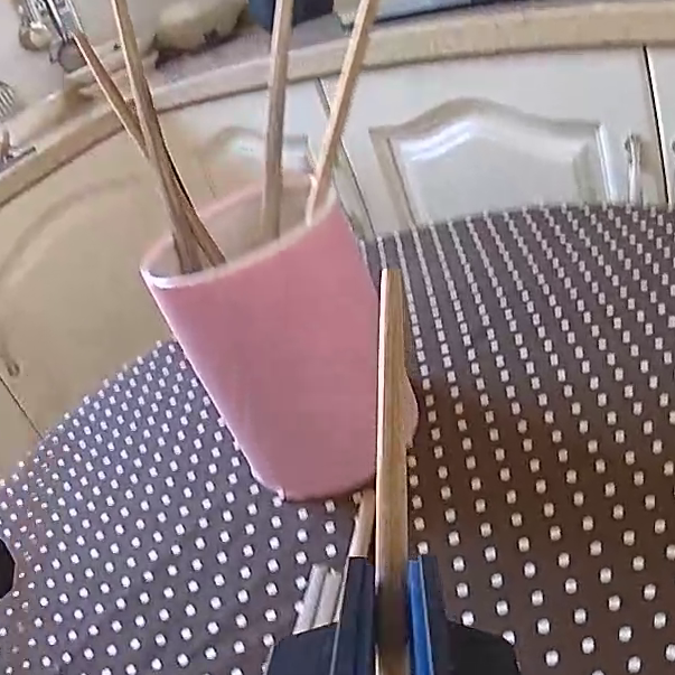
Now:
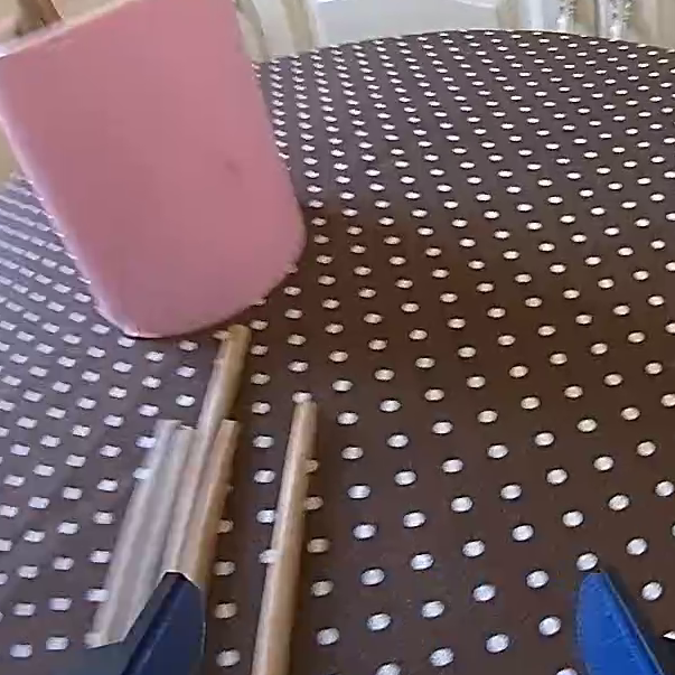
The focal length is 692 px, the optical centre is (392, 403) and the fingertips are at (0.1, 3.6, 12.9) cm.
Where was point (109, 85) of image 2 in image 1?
[263, 308]
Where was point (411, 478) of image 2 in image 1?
[508, 609]
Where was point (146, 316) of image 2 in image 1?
[294, 481]
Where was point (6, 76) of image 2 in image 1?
[180, 302]
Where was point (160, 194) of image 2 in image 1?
[307, 393]
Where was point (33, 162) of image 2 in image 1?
[201, 364]
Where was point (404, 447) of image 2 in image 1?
[505, 594]
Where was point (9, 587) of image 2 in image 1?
out of view
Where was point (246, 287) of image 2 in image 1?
[373, 458]
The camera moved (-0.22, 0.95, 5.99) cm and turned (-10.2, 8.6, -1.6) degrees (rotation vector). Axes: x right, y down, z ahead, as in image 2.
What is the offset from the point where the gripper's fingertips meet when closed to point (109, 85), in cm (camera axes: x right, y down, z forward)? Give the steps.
Match in image 1: (263, 308)
Lens distortion: too large to triangulate
Depth by eye ≈ 15.7 cm
Right of the camera ≈ -7.4 cm
Down from the camera ≈ -8.4 cm
Offset = (right, down, depth) - fingertips = (-7.4, -8.4, 15.7) - (0.1, 3.6, 12.9) = (-7.5, -12.0, 2.8) cm
If I closed now, would that point be between the fingertips? no
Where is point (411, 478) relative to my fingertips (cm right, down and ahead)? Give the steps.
Match in image 1: (508, 609)
Lens distortion: too large to triangulate
Depth by eye ≈ 16.9 cm
Right of the camera = (x - centre x) * depth / focal length = (411 - 392) * 16.9 / 692 = 0.5 cm
Down from the camera = (y - centre y) * depth / focal length = (478 - 403) * 16.9 / 692 = 1.8 cm
Offset = (right, down, depth) - fingertips = (0.5, 1.8, 16.9) - (0.1, 3.6, 12.9) = (0.4, -1.8, 4.0) cm
If I closed now, would that point be between the fingertips? no
